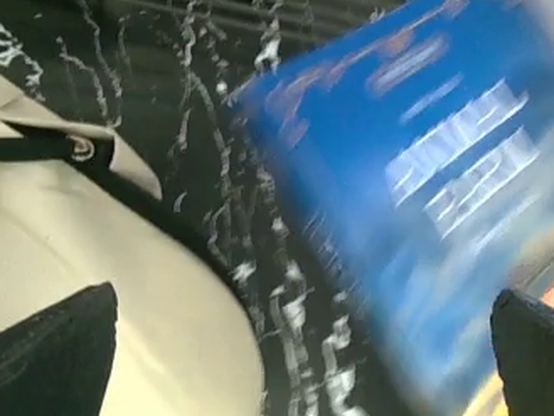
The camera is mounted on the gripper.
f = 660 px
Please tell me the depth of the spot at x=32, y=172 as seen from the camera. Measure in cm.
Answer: 28.7
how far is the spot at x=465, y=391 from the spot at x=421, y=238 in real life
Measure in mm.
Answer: 53
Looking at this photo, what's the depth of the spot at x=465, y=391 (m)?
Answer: 0.211
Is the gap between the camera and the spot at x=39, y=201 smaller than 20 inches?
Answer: Yes
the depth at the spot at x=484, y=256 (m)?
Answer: 0.231
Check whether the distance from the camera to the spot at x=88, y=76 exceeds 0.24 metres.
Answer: Yes
